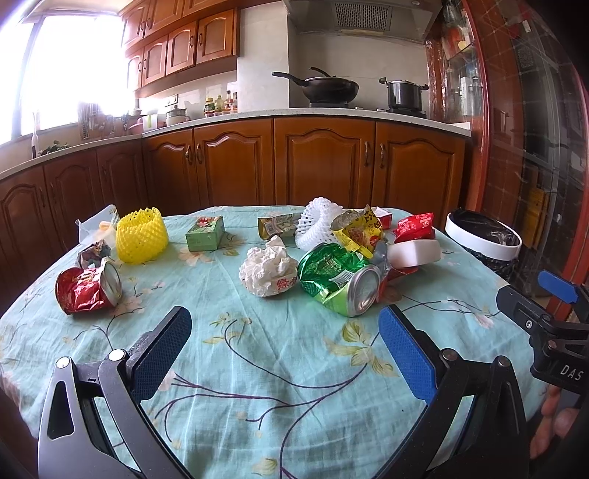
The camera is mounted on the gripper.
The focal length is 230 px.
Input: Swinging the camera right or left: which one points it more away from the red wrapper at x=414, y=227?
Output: Left
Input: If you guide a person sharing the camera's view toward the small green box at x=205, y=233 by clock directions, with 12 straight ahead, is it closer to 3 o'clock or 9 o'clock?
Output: 9 o'clock
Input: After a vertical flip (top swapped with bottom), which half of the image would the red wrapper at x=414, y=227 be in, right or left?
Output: Right
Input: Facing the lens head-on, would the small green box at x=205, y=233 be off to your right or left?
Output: Right
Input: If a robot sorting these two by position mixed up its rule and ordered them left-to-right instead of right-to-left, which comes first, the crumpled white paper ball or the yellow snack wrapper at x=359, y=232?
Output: The crumpled white paper ball
